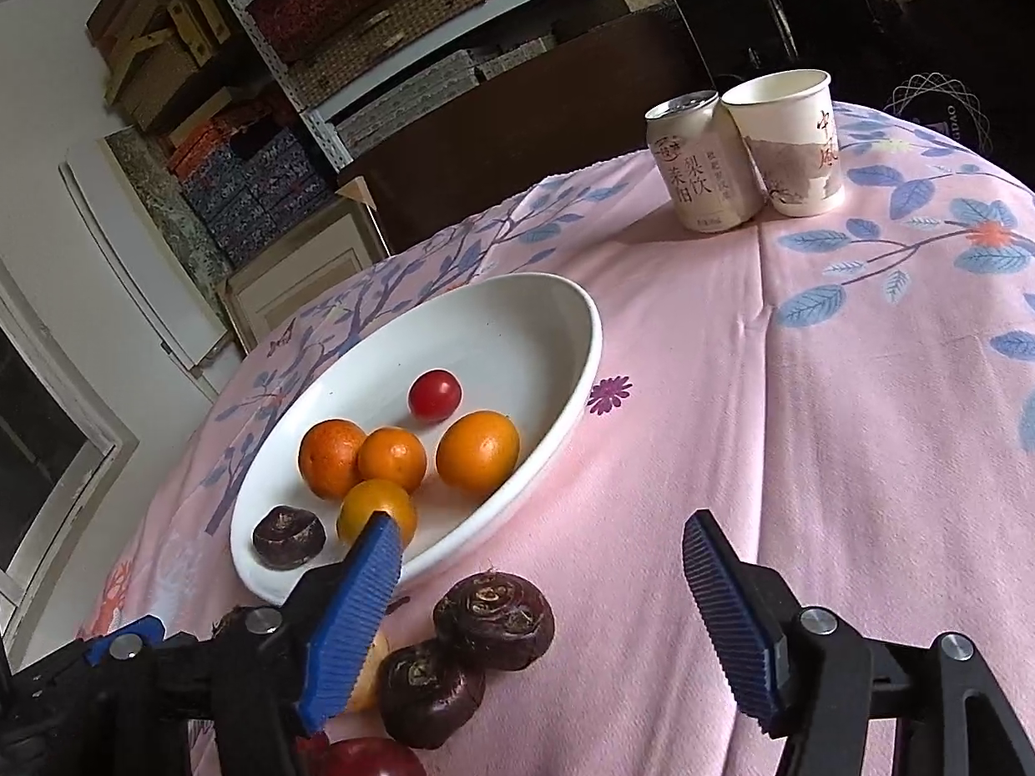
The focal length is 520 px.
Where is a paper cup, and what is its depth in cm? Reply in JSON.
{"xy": [784, 110], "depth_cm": 23.7}
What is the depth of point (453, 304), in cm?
37.5
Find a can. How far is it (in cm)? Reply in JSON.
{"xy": [696, 144], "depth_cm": 28.8}
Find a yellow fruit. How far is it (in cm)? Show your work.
Position in the image: (478, 450)
Edge pixels: (465, 491), (492, 411)
Size in the image = sqrt((492 - 465)^2 + (491 - 411)^2) = 84 px
Real size: about 3.7 cm
Distance = focal length * real size / size in the image = 520 * 3.7 / 84 = 22.9 cm
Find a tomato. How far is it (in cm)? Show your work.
Position in the image: (436, 393)
Edge pixels: (414, 416), (453, 377)
Size in the image = sqrt((453 - 414)^2 + (416 - 377)^2) = 55 px
Real size: about 3.2 cm
Distance = focal length * real size / size in the image = 520 * 3.2 / 55 = 30.3 cm
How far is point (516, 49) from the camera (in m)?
1.000
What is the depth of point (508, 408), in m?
0.283
